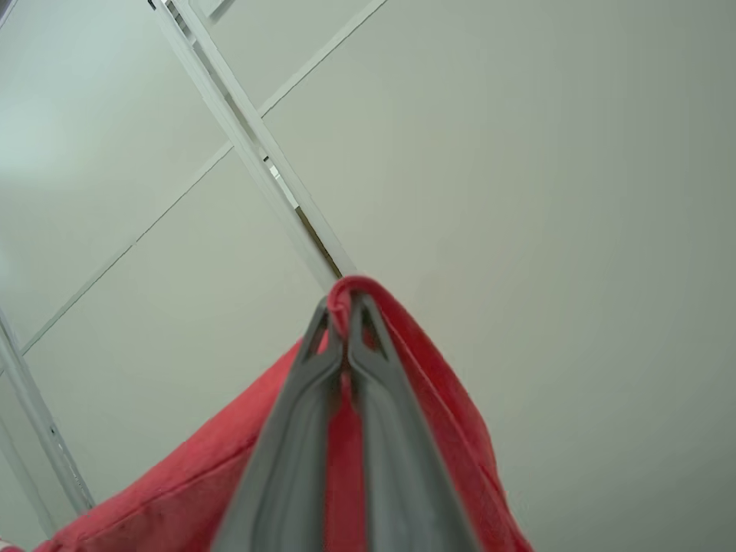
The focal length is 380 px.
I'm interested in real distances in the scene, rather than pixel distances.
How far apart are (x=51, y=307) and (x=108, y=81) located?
25.68 inches

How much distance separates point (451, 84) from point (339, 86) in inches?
8.50

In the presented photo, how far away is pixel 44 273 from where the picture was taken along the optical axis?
1008 millimetres

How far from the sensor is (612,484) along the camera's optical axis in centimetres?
63.5

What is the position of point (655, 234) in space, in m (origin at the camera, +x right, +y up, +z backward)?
(0.430, 0.062, -0.598)

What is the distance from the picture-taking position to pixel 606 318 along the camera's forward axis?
624mm

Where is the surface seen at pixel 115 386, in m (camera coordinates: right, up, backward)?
(-0.676, -0.298, -0.953)

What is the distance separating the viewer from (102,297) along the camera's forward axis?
3.124 ft

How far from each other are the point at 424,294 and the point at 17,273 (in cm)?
122.4

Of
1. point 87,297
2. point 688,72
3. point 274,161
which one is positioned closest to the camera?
point 688,72

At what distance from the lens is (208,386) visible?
86.5cm

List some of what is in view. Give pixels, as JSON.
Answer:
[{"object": "garment", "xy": [441, 399]}]

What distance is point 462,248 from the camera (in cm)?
68.4

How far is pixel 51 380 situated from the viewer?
40.46 inches

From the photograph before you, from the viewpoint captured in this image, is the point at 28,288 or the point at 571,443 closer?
the point at 571,443

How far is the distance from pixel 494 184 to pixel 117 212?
2.933ft

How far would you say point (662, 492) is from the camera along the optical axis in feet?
2.02

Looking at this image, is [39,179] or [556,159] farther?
[39,179]
